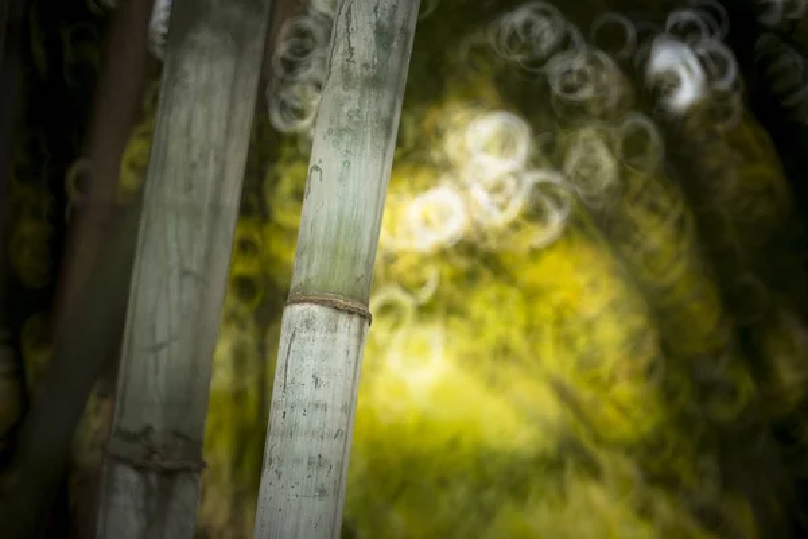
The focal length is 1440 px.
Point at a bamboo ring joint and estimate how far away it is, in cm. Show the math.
Pixel: (154, 462)
Edges: (104, 453), (202, 469)
Size in pixels = √((202 - 104)² + (469 - 453)²) = 99 px
Actual size ≈ 9.0 cm
Depth = focal length · actual size / size in pixels = 1440 · 9.0 / 99 = 130.9 cm
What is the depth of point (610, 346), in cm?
149.4
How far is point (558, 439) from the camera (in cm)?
148.3
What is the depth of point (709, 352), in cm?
149.5
